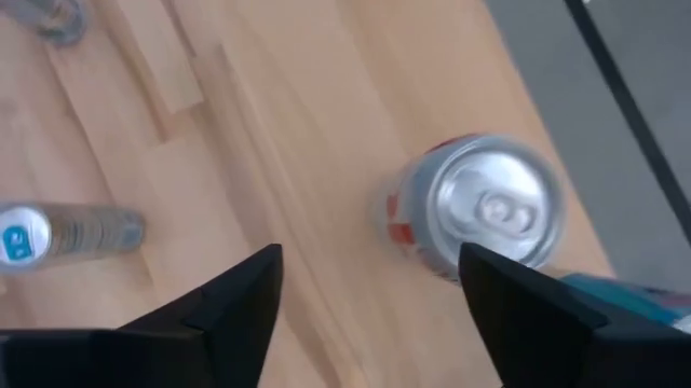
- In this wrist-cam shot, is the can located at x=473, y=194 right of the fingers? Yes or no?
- yes
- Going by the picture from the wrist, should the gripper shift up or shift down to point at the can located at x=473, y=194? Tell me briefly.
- In the picture, up.
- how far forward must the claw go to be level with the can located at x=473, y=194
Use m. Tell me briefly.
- About 0.027 m along the axis.
